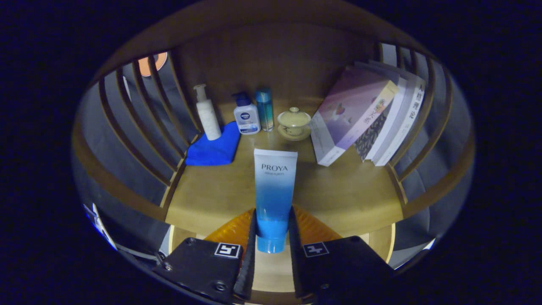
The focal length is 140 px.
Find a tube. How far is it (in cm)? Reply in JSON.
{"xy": [275, 162], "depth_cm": 12.3}
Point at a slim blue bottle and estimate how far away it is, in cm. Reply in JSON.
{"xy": [264, 103], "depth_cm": 30.2}
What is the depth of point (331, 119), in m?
0.26
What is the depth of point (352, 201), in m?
0.21
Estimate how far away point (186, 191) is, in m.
0.25
